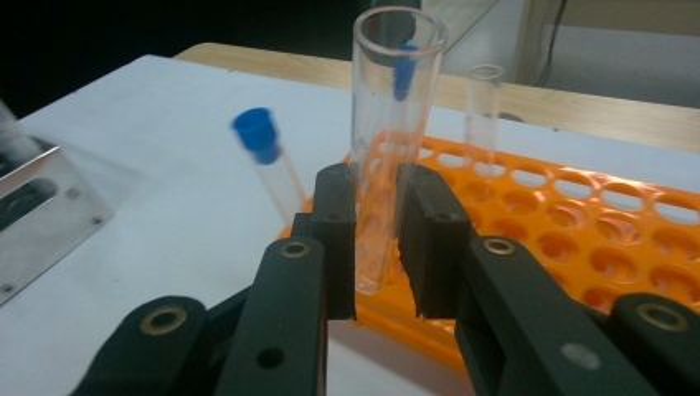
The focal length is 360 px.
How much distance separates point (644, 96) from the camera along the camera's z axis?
4.553 feet

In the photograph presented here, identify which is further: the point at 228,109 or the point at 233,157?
the point at 228,109

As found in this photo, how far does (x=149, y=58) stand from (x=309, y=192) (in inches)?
17.60

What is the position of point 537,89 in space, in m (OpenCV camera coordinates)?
(0.205, -0.118, 0.390)

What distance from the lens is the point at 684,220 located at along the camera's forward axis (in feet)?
0.612

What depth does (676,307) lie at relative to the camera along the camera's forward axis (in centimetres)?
6.0

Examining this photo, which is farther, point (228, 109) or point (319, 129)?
point (228, 109)

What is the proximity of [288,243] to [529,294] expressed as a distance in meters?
0.046

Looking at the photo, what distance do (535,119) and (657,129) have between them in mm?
99

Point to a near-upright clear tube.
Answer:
(388, 124)

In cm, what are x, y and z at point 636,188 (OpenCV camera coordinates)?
(15.0, -0.5, 18.6)

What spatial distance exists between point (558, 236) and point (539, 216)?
0.045 feet

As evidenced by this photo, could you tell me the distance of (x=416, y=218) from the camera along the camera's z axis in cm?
8.6

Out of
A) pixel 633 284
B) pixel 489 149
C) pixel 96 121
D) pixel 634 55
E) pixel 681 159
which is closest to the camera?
pixel 633 284

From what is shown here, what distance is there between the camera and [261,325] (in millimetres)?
54

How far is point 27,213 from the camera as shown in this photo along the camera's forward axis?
25.3 centimetres

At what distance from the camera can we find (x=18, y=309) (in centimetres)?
24.9

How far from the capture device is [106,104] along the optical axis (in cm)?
46.4
